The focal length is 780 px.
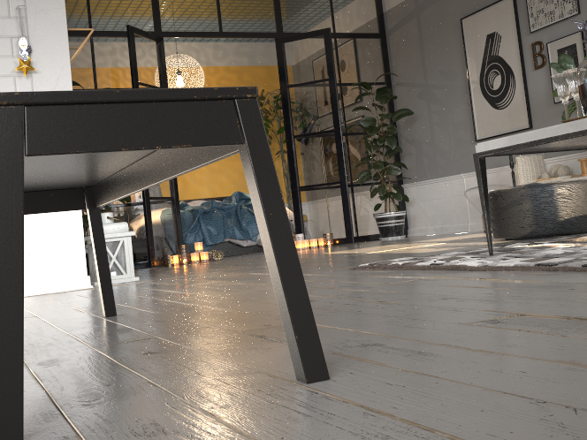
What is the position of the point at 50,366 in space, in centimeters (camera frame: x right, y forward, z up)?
(-50, 165, -30)

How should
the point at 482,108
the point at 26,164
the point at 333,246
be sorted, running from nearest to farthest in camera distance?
the point at 26,164, the point at 482,108, the point at 333,246

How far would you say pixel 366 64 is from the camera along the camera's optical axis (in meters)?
8.89

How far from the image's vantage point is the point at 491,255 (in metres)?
3.33

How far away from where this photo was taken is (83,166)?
1956mm

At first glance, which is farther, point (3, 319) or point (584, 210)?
point (584, 210)

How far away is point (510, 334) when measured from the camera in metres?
1.39

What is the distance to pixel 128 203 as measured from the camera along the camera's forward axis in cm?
773

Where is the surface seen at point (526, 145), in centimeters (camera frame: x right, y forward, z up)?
(91, 304, 29)

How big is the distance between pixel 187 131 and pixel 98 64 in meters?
6.90

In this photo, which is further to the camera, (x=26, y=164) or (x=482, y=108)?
(x=482, y=108)

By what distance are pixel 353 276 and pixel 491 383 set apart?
2351mm

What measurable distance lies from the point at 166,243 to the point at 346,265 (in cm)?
373

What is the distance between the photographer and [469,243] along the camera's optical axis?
5.33 meters

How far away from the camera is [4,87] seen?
183 inches

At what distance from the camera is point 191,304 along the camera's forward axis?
9.24 feet

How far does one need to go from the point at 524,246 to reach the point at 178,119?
287 centimetres

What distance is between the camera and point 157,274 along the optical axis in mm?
5878

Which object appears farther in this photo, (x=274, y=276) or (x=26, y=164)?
(x=26, y=164)

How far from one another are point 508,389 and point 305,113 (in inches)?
296

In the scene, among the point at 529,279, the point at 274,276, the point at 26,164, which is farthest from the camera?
the point at 529,279

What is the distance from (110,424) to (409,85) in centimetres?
797

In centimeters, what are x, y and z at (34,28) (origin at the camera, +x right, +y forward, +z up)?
(-158, 474, 117)
